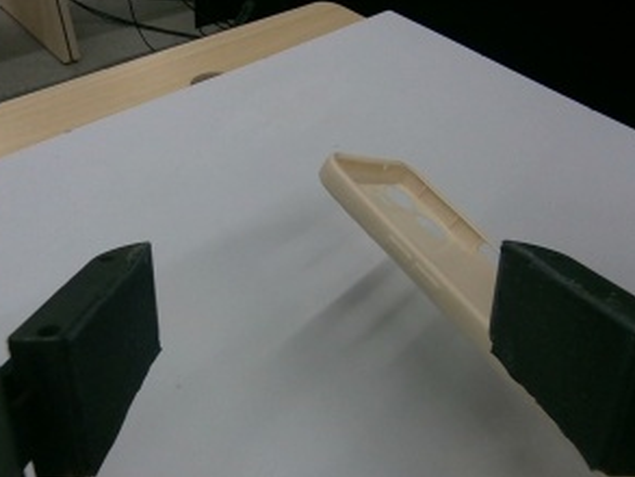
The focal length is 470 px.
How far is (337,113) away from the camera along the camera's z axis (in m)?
0.402

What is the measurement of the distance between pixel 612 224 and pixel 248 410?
0.295m

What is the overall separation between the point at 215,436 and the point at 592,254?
0.898 ft

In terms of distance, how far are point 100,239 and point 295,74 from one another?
0.247 metres

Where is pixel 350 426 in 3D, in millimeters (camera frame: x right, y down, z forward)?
(15, 90, 227)

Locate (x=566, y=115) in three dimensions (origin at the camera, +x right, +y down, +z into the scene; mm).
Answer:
(230, -114, 448)

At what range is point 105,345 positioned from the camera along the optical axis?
0.073 m

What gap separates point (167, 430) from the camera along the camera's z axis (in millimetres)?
211

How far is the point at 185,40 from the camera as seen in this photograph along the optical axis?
1.713 metres

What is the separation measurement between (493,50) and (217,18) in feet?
2.862

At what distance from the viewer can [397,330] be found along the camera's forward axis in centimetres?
26.8

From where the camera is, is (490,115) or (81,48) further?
(81,48)

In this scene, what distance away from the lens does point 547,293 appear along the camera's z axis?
8.9 centimetres

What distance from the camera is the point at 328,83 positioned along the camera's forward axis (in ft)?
1.420

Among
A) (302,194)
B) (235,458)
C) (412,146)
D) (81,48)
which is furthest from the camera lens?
(81,48)

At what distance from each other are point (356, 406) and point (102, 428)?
17.8cm

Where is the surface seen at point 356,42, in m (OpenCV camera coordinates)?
(0.040, -0.206, 0.493)

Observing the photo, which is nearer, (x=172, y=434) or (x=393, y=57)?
(x=172, y=434)

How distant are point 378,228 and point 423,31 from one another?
41.9 cm

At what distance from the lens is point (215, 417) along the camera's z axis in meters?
0.219

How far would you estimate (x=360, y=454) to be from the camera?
219 millimetres

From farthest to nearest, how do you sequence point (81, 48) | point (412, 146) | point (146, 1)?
point (146, 1) → point (81, 48) → point (412, 146)

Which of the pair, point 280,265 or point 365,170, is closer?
point 365,170
